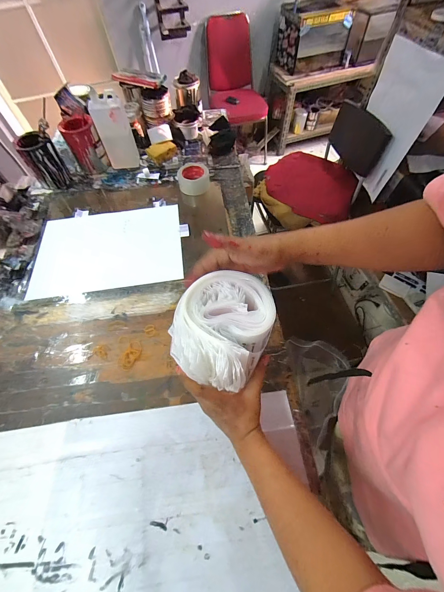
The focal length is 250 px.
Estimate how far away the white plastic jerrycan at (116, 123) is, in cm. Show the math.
Edges: (92, 87), (123, 169)
True size ≈ 29.5 cm
Apparent size = √((123 - 92)² + (169 - 87)²) = 88 px
Depth = focal length · true size / apparent size = 250 · 29.5 / 88 = 83.8 cm
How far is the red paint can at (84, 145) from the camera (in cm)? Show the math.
Edges: (71, 115), (97, 174)
True size ≈ 22.7 cm
Apparent size = √((97 - 71)² + (174 - 115)²) = 64 px
Depth = focal length · true size / apparent size = 250 · 22.7 / 64 = 88.7 cm
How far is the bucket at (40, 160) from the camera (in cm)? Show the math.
Edges: (25, 132), (63, 189)
True size ≈ 23.3 cm
Apparent size = √((63 - 25)² + (189 - 132)²) = 69 px
Depth = focal length · true size / apparent size = 250 · 23.3 / 69 = 84.4 cm
